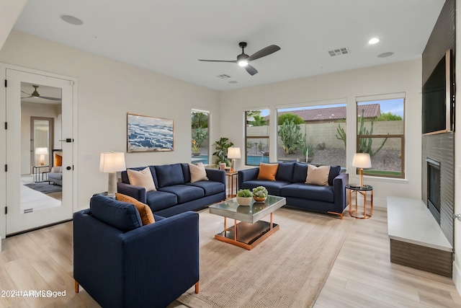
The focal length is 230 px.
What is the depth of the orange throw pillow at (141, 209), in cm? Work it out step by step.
Endpoints: (117, 192), (150, 224)
Real span ≈ 38.0 cm
Apparent span = √((150 − 117)² + (224 − 192)²) = 46 px
Depth = focal length × real span / apparent span = 230 × 38.0 / 46 = 190.0 cm
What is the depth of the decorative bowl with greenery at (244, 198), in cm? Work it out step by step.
Endpoints: (244, 189), (244, 205)
Real span ≈ 24.2 cm
Apparent span = 205 − 189 = 16 px
Depth = focal length × real span / apparent span = 230 × 24.2 / 16 = 347.9 cm
